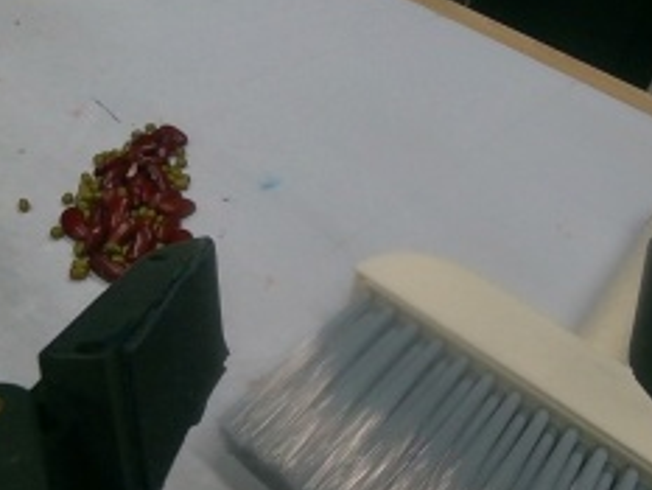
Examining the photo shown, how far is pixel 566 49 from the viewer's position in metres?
1.693

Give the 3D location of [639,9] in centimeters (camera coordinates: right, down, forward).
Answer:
(80.2, -60.2, 149.4)

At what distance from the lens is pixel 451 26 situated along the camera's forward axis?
1.504 ft

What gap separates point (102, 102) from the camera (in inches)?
11.71

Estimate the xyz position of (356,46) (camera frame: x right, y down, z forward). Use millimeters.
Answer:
(21, -130, 400)

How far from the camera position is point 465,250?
0.259 meters

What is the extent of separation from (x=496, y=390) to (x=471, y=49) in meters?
0.307

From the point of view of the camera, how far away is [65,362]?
0.222 feet

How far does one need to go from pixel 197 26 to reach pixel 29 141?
15.1 cm

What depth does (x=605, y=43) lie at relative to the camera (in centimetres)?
159.3

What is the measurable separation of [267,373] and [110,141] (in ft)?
0.455

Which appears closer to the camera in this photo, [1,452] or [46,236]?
[1,452]

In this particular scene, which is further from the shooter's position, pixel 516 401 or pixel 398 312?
pixel 398 312

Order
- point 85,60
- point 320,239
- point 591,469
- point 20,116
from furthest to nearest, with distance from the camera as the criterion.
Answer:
1. point 85,60
2. point 20,116
3. point 320,239
4. point 591,469

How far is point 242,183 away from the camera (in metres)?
0.267

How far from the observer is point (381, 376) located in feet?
0.632

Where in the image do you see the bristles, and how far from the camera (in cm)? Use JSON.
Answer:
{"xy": [488, 469], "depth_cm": 17.1}

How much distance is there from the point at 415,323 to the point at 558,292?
0.079 meters
